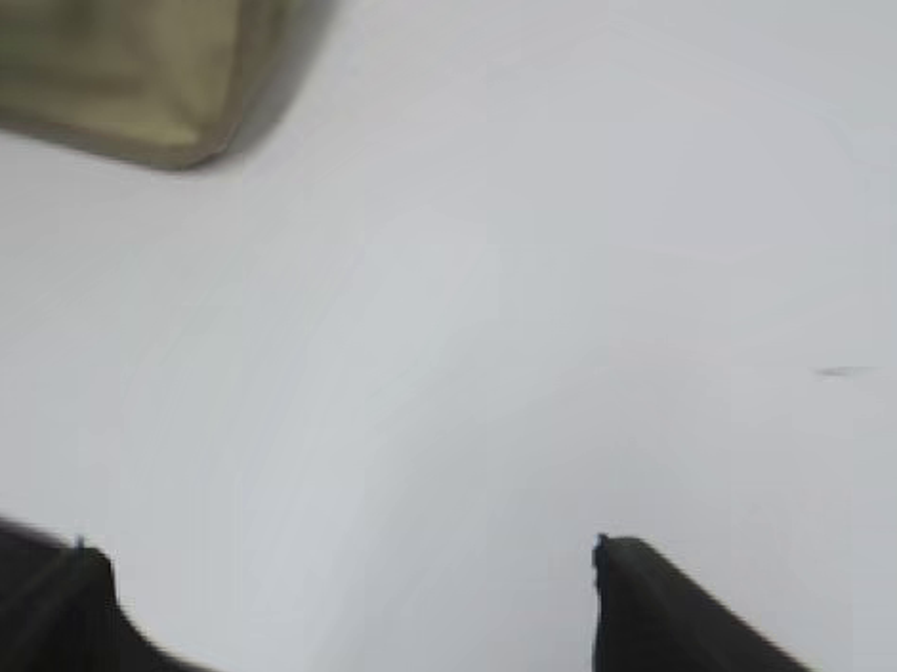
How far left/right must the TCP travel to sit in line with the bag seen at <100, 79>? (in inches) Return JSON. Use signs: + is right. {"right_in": -3.8}
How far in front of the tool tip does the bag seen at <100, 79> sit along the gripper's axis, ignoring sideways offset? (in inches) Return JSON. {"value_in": 11.7}
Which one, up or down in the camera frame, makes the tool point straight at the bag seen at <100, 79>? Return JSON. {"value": "up"}
